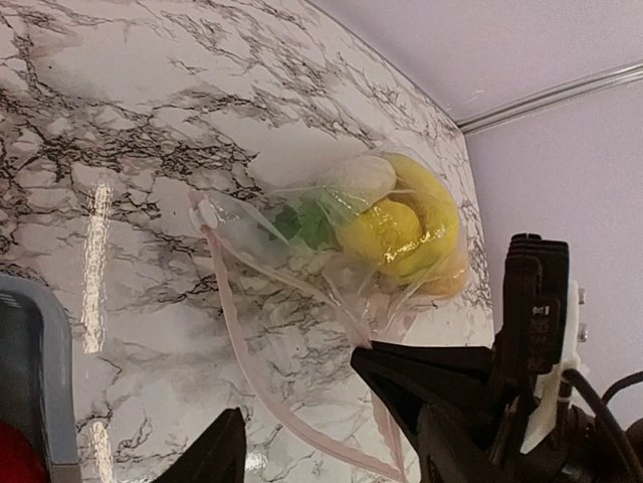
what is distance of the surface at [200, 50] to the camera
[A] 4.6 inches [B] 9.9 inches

B

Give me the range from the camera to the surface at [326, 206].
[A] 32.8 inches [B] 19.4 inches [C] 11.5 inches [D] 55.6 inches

C

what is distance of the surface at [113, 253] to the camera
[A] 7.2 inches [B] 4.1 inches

A

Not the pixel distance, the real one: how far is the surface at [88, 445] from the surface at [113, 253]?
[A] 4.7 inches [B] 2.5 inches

A

